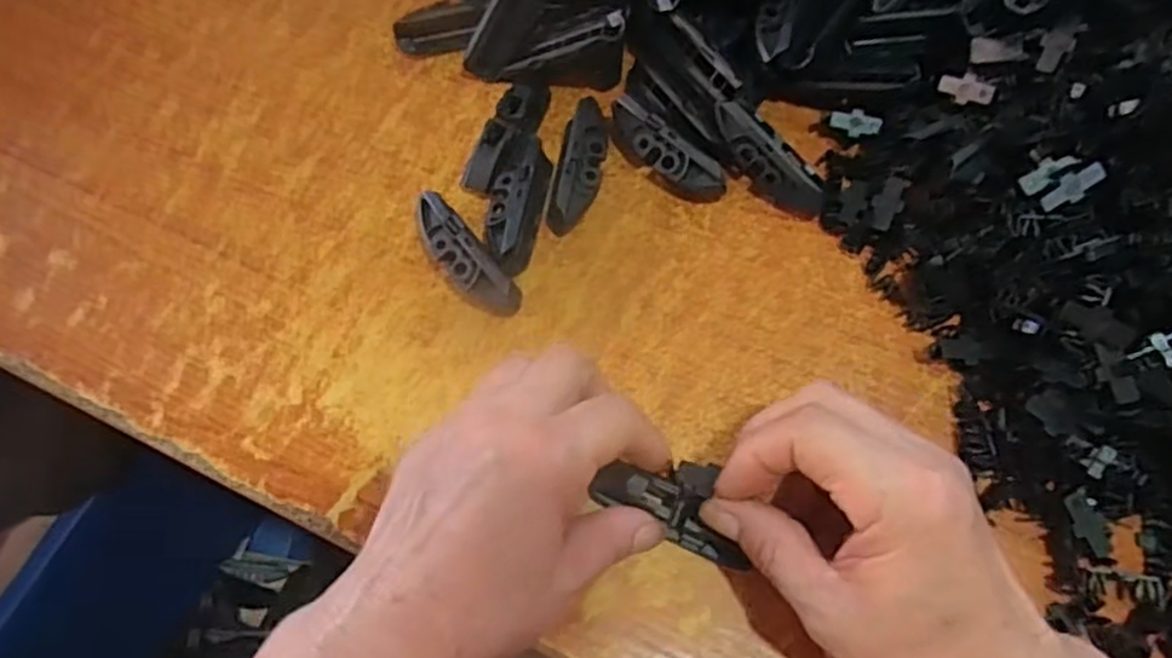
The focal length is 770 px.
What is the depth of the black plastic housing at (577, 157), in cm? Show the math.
Edge pixels: (593, 98), (559, 235)
True span ≈ 7.1 cm
Span in pixels = sqrt((593 - 559)^2 + (235 - 98)^2) = 141 px
Depth = focal length * true span / span in pixels = 770 * 7.1 / 141 = 38.8 cm
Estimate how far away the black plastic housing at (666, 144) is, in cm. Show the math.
Edge pixels: (612, 106), (723, 194)
True span ≈ 7.1 cm
Span in pixels = sqrt((723 - 612)^2 + (194 - 106)^2) = 142 px
Depth = focal length * true span / span in pixels = 770 * 7.1 / 142 = 38.5 cm
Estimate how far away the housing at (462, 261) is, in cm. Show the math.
Edge pixels: (418, 198), (514, 313)
True span ≈ 7.0 cm
Span in pixels = sqrt((514 - 418)^2 + (313 - 198)^2) = 150 px
Depth = focal length * true span / span in pixels = 770 * 7.0 / 150 = 35.9 cm
